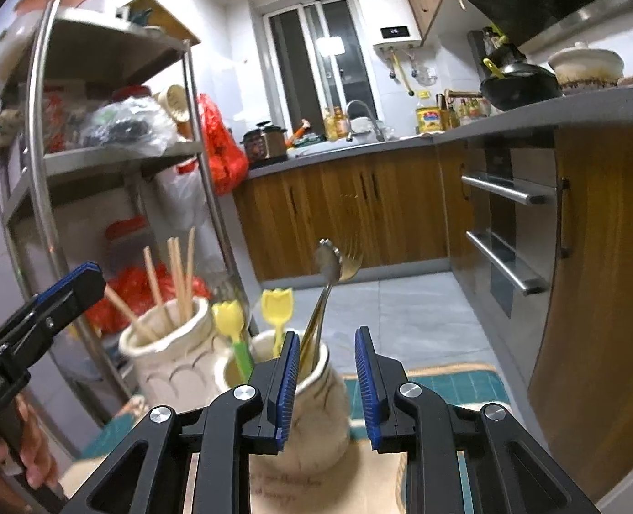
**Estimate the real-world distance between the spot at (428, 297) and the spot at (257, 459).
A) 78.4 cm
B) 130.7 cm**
B) 130.7 cm

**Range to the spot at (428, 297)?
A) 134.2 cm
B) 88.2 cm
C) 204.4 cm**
A) 134.2 cm

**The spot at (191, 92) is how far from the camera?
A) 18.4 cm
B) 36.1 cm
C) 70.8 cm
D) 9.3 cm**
C) 70.8 cm

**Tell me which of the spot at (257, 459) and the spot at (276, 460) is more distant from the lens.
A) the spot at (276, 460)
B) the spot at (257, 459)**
B) the spot at (257, 459)

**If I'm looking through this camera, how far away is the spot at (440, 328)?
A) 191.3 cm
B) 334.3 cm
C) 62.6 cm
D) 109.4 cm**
D) 109.4 cm

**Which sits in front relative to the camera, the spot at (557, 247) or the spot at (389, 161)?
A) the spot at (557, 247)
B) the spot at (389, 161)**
A) the spot at (557, 247)

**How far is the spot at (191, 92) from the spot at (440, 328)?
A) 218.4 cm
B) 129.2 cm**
B) 129.2 cm

